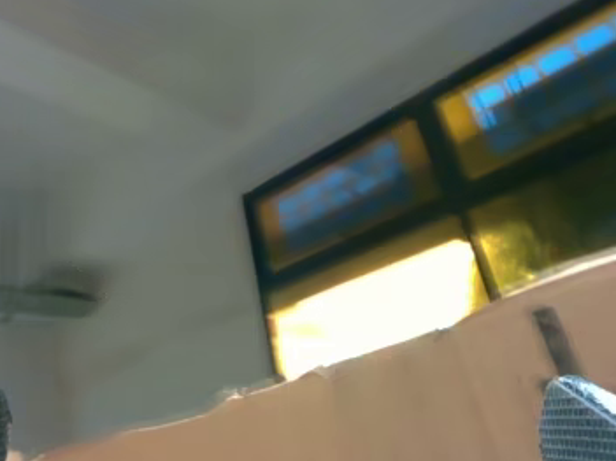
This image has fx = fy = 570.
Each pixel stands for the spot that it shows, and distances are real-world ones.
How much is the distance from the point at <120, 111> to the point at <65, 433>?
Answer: Approximately 127 cm
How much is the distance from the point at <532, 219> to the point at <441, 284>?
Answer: Approximately 34 cm
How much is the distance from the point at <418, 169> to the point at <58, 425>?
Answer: Approximately 166 cm
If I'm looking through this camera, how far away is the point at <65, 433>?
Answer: Approximately 219 cm
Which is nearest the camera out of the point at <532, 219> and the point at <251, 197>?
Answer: The point at <532, 219>
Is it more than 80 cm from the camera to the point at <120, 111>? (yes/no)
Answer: Yes
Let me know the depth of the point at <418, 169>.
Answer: Approximately 190 cm
